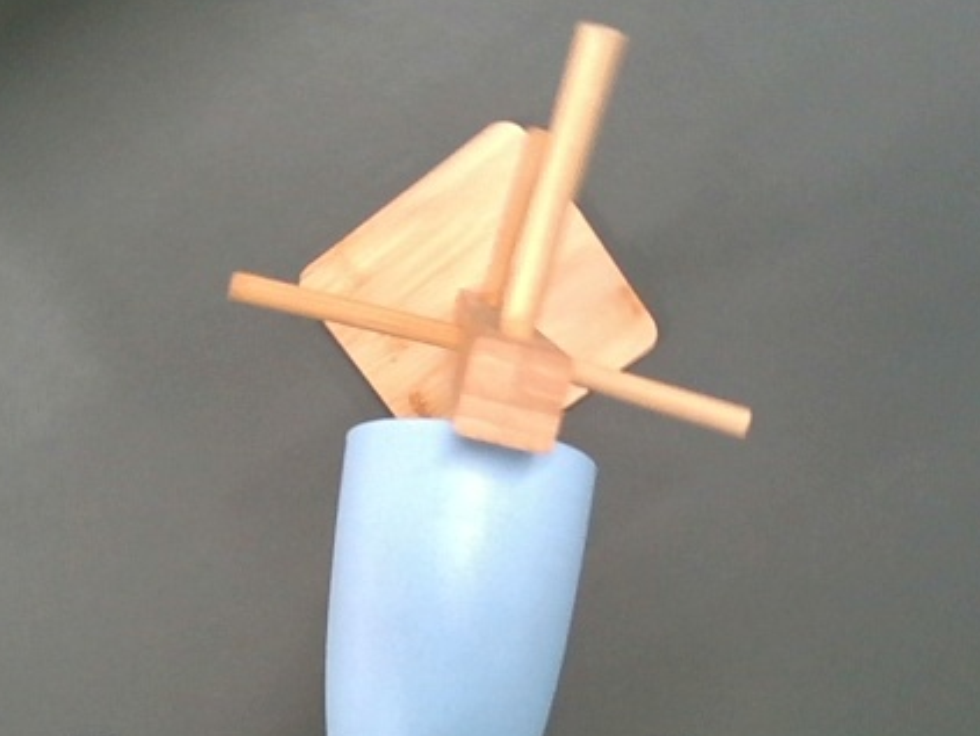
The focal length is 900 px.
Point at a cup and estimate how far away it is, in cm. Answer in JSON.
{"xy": [460, 532], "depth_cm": 23.4}
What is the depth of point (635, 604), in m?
0.582
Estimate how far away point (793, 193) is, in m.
0.526
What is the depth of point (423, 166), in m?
0.528
